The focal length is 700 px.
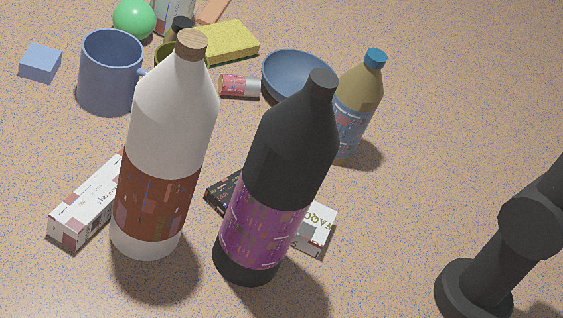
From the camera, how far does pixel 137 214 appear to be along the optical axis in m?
0.791

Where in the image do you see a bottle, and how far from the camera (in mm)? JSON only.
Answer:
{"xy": [278, 182], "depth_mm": 730}

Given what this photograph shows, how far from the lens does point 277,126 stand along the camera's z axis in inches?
27.84

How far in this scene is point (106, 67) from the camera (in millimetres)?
925

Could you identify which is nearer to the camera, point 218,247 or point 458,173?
point 218,247

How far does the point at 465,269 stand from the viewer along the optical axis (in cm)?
92.3

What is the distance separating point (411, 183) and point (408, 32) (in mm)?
411

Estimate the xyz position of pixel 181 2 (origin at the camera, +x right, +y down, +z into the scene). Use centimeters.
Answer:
(-15.6, -24.5, 110.0)

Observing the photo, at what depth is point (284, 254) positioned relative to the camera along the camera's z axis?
2.786 ft

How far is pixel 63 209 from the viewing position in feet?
2.699

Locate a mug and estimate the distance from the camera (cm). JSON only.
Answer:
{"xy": [105, 81], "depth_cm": 94.4}

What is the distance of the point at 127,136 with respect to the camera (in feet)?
2.432

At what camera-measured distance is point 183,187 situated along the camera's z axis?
0.768 metres

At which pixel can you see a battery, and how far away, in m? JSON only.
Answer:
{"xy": [239, 85], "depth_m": 1.079}

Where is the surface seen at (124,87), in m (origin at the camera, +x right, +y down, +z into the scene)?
(-0.215, -0.098, 0.962)

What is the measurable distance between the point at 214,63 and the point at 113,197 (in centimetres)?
35.1

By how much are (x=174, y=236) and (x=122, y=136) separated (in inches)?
8.06

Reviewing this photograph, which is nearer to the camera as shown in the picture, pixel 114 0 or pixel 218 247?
pixel 218 247

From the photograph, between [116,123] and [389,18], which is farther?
[389,18]

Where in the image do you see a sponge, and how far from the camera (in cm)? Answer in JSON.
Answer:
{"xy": [229, 42], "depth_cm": 114.2}

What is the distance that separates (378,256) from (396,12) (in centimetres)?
62.8
